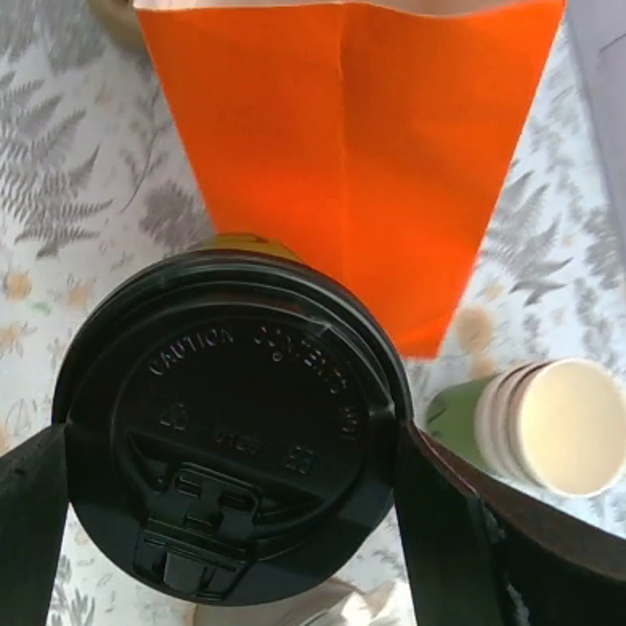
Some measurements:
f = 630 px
[request] Test: the black lid at (235, 405) width greater than 10 cm? Format: JSON
[reply] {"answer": false}
[request] What's the range from the camera to the black lid at (235, 405)? In centimetres, please. Roughly is fine. Format: JSON
[reply] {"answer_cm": 14}
